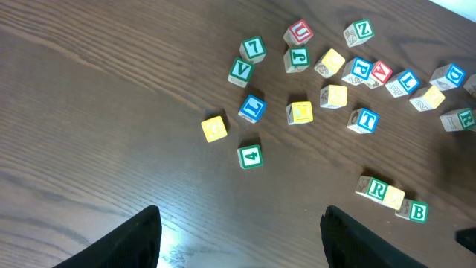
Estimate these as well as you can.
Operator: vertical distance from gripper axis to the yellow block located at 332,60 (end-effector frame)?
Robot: Up: 1.0 cm
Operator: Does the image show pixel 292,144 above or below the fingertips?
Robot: Above
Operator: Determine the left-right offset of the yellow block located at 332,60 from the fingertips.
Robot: Right: 14.5 cm
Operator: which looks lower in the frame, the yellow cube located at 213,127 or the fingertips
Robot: The fingertips
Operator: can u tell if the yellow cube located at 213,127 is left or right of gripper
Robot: Left
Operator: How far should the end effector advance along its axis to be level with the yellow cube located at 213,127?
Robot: 24.4 cm
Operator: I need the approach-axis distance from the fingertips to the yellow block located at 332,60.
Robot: 31.7 cm
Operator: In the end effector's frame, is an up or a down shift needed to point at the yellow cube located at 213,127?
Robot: Down
